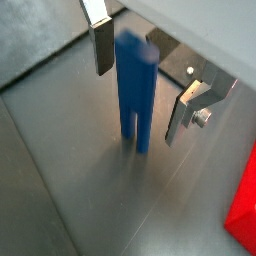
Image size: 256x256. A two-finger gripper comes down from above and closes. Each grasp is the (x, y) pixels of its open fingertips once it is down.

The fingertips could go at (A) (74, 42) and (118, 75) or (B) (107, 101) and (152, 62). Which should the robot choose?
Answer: B

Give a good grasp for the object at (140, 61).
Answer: [[110, 54], [171, 121]]

